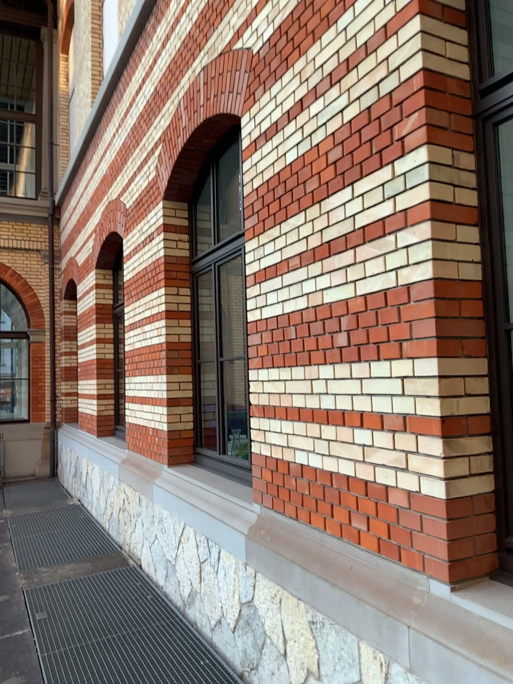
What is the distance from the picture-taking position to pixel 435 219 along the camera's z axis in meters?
2.08

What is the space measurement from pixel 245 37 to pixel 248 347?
1882 millimetres

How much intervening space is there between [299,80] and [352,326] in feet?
4.35

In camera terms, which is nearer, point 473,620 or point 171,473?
point 473,620

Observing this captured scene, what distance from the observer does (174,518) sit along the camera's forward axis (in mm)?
4305

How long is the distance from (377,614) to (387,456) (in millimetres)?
583

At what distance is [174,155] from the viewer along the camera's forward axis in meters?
4.70

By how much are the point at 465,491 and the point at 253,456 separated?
1.49 meters

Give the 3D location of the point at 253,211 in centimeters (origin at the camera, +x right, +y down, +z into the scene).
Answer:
(-1, -72, 332)

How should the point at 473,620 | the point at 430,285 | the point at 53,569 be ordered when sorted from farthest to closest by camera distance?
the point at 53,569
the point at 430,285
the point at 473,620

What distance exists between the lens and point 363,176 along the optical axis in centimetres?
239

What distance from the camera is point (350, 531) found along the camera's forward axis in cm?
246

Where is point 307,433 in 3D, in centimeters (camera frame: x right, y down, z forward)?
(25, 48, 276)

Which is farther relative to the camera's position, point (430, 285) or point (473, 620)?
point (430, 285)

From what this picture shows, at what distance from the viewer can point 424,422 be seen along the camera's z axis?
81.3 inches

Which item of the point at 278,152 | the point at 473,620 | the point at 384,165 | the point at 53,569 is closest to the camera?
the point at 473,620

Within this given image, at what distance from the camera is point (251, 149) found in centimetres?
339

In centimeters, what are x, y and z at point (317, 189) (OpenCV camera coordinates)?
(30, -69, 270)

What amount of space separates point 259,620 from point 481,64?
281 cm

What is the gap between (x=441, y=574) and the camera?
1.97 metres

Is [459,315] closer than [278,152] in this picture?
Yes

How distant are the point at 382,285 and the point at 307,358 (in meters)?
0.62

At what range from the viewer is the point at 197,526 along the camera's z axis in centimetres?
386
